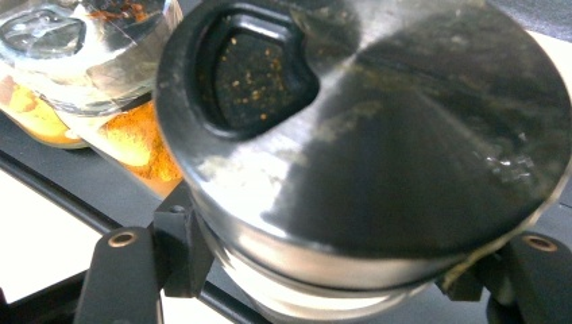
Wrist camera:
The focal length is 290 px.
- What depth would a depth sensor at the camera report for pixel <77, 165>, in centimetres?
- 18.7 cm
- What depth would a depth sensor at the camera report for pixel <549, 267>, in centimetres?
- 6.1 cm
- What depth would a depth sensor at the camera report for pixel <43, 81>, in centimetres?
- 8.5 cm
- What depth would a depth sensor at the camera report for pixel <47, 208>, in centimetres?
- 17.6 cm
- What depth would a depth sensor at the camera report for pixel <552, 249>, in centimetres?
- 6.6 cm
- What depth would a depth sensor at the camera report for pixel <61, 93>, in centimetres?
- 8.8 cm
